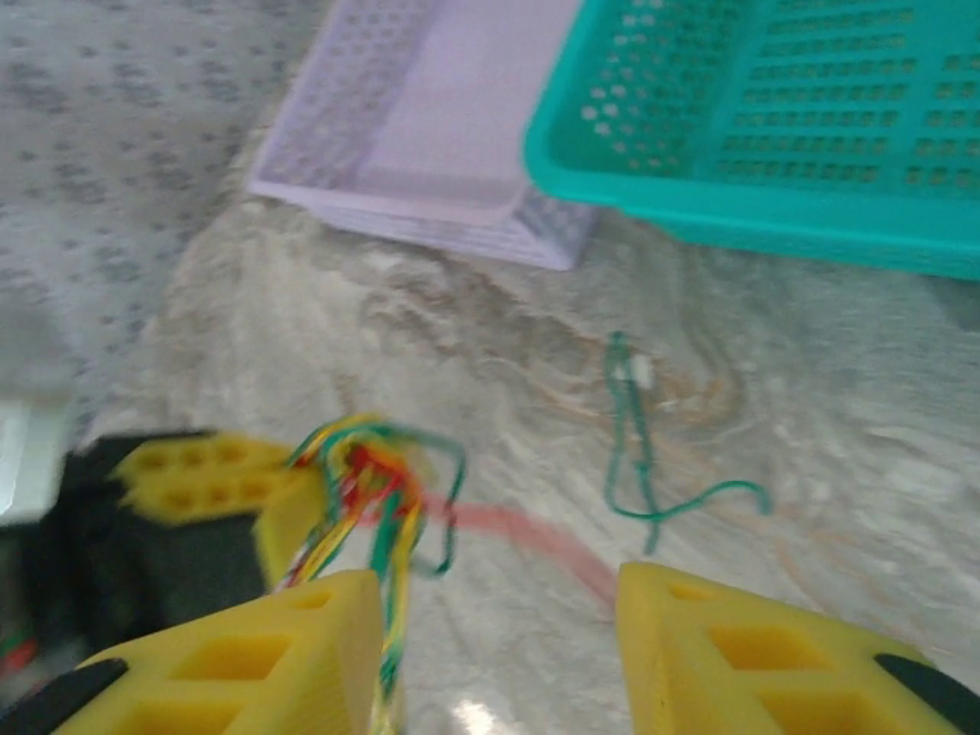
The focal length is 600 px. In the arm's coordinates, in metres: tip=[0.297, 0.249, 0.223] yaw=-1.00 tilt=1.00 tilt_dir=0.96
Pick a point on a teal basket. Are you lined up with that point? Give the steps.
Teal basket: pixel (764, 121)
Going straight down, the gripper lands at: (747, 628)
Gap right in the image ≈ 0.061 m
Gap up in the image ≈ 0.248 m
Image right, in the arm's axes = (cos(yaw), sin(yaw)) = (cos(-1.00), sin(-1.00)) = (0.540, -0.841)
Image up, in the arm's axes = (-sin(yaw), cos(yaw)) = (0.841, 0.540)
Move = gap right × image right + gap up × image up = 0.061 × (0.540, -0.841) + 0.248 × (0.841, 0.540) = (0.242, 0.083) m
Goal = tip + move = (0.297, 0.249) + (0.242, 0.083) = (0.539, 0.332) m
Distance to move = √(0.242² + 0.083²) = 0.256 m
Lined up (within 0.02 m)? 0.256 ≥ 0.02, so no
